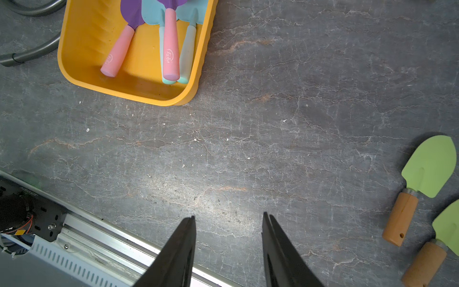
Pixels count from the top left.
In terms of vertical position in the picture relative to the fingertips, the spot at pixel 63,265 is further down.
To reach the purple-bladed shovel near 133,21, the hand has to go left.
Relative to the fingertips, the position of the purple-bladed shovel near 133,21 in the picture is higher.
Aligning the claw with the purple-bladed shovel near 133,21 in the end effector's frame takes 19.2 centimeters left and 14.3 centimeters up.
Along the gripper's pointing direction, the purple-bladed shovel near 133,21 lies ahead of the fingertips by 32.7 centimeters.
